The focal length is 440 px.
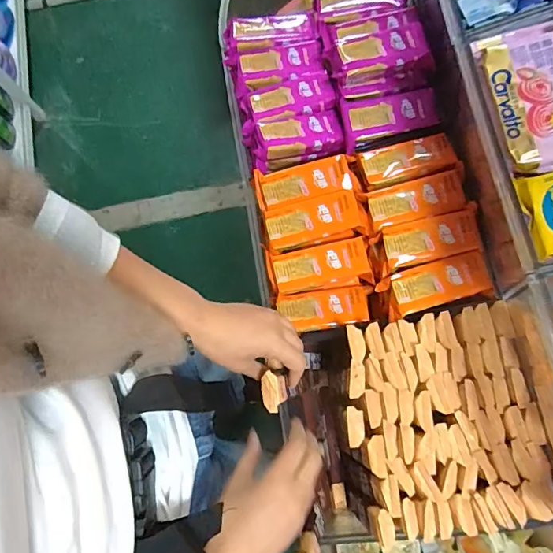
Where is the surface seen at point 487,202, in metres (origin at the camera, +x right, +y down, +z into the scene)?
(0.248, -0.088, 0.517)

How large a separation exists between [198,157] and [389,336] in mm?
1134

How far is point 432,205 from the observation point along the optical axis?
1.744ft

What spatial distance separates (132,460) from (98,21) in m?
1.71

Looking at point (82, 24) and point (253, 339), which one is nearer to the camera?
point (253, 339)

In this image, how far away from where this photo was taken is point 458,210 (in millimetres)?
528

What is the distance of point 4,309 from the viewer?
224mm

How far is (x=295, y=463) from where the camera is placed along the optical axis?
0.42 m

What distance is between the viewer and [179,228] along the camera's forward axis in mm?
1375

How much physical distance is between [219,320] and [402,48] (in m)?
0.41

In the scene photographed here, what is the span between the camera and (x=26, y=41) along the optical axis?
149.8 cm

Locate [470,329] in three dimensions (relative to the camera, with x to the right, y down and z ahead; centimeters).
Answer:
(22.4, 6.1, 50.6)

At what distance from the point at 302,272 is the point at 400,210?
0.464ft

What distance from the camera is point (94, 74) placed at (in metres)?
1.54

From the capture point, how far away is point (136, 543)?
1.024 feet

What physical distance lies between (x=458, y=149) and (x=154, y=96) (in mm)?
1310

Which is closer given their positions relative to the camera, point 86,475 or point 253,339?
point 86,475

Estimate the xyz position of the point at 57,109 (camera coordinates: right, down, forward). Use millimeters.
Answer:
(-718, -548, 1452)

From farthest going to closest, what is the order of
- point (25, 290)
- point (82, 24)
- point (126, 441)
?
point (82, 24)
point (126, 441)
point (25, 290)

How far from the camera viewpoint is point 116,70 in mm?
1564

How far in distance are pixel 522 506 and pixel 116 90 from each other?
5.332 ft

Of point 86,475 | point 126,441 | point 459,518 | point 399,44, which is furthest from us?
point 399,44
